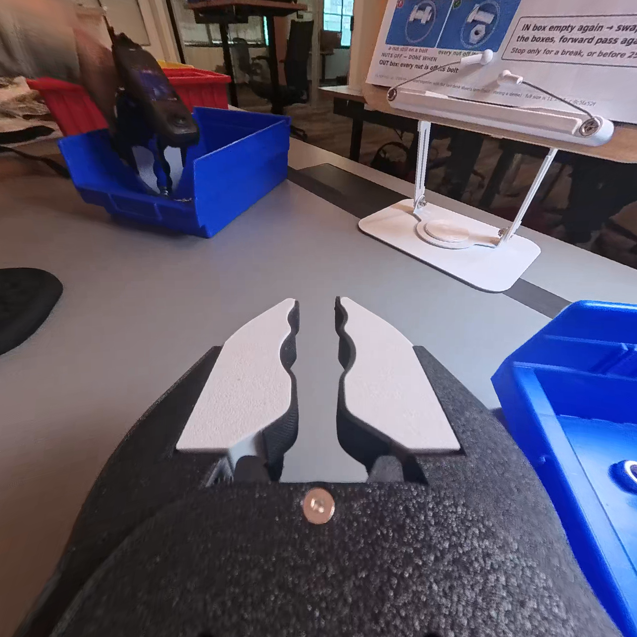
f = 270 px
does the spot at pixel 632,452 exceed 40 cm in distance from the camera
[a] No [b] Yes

[a] No

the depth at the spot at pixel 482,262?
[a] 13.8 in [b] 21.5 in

[a] 13.8 in

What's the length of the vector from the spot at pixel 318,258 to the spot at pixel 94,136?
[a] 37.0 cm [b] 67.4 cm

[a] 37.0 cm

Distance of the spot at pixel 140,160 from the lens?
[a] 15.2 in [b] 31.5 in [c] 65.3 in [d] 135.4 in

[a] 15.2 in

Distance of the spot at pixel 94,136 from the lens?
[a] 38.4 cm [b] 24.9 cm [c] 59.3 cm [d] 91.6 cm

[a] 38.4 cm

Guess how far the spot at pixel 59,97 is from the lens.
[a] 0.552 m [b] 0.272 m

[a] 0.552 m

